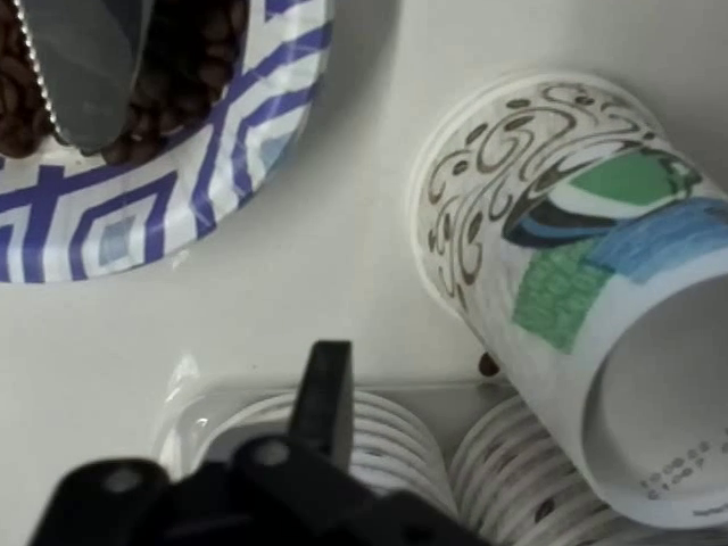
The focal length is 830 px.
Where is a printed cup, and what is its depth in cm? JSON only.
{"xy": [639, 308], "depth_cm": 15.4}
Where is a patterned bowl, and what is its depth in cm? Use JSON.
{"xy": [52, 217], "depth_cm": 22.2}
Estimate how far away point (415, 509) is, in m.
0.095
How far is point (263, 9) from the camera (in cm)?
21.3
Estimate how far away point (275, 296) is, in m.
0.269
